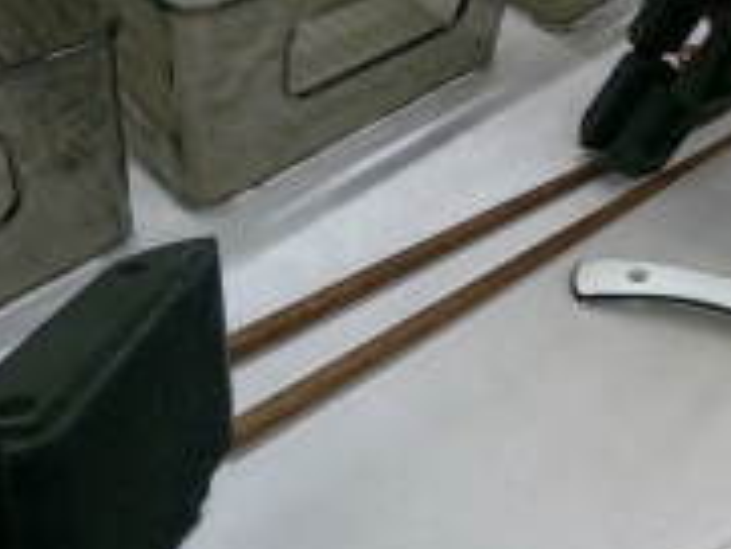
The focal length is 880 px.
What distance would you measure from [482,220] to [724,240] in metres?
0.09

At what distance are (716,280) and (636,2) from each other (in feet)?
0.61

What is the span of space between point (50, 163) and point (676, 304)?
0.19m

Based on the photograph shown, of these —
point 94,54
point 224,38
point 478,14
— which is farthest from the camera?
point 478,14

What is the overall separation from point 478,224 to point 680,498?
110 mm

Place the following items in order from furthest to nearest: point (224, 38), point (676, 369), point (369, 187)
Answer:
1. point (369, 187)
2. point (676, 369)
3. point (224, 38)

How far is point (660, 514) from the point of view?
0.23 meters

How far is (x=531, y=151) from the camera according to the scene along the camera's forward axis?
1.064 feet

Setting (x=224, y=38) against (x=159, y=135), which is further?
(x=159, y=135)

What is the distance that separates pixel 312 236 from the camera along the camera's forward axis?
287 mm

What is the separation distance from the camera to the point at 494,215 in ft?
0.98

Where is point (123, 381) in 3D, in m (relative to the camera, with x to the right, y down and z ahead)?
(-0.020, 0.009, 0.076)

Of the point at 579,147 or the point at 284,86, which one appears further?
the point at 579,147

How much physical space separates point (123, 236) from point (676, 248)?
0.601 ft

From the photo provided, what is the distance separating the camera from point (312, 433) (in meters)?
0.24

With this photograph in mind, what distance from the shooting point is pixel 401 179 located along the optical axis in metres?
0.31

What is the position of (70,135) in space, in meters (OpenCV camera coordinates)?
(-0.074, -0.036, 0.234)

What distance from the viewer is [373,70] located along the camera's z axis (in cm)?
30.2

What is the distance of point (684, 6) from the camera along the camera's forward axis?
0.951ft

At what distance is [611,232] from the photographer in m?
0.30

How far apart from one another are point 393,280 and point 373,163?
0.05 m

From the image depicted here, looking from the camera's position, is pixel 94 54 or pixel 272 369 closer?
pixel 94 54

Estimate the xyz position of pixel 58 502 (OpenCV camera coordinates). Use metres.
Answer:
(-0.022, 0.016, 0.068)
